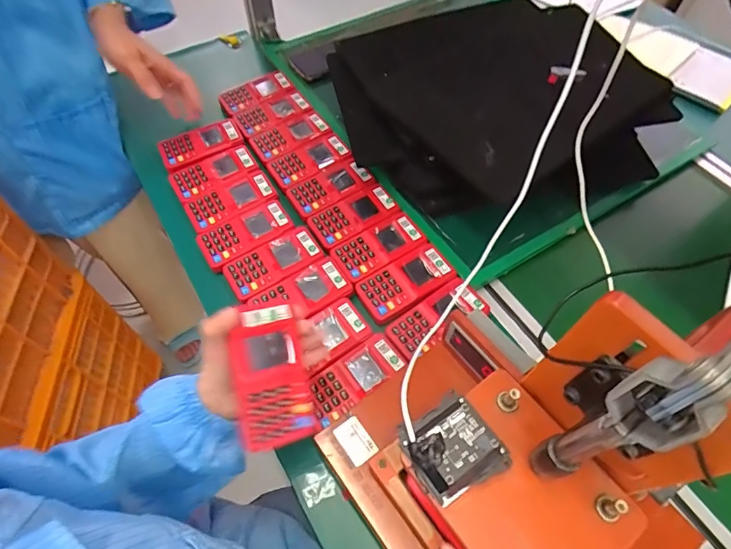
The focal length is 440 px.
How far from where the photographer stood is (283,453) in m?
0.469

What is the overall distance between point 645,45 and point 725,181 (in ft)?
0.977

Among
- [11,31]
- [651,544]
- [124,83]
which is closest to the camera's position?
[651,544]

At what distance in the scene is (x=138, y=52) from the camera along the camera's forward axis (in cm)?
54.0

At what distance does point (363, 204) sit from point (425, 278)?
0.462 feet

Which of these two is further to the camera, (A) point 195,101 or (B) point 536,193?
(A) point 195,101

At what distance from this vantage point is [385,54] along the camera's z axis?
59.9 cm

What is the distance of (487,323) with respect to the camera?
426mm

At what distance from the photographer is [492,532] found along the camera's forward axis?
29.3cm

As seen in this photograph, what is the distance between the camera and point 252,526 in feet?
1.717

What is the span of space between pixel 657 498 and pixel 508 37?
1.713 feet

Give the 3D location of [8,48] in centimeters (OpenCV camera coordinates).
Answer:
(-41.9, -26.5, 52.2)

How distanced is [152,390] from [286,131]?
1.413 feet

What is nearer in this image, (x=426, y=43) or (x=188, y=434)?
(x=188, y=434)

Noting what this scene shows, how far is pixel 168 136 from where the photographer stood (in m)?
0.680

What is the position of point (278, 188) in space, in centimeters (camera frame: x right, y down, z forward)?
(-12.6, -12.4, 64.4)

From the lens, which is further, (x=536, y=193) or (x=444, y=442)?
(x=536, y=193)

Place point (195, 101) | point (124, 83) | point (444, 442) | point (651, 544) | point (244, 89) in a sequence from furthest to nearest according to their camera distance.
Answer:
1. point (244, 89)
2. point (195, 101)
3. point (124, 83)
4. point (651, 544)
5. point (444, 442)

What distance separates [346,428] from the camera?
42.0cm

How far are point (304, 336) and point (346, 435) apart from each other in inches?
4.14

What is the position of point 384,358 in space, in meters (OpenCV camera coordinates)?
(0.021, 0.095, 0.502)

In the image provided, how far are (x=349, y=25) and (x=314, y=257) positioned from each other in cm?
50.6

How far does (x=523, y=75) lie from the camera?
22.29 inches
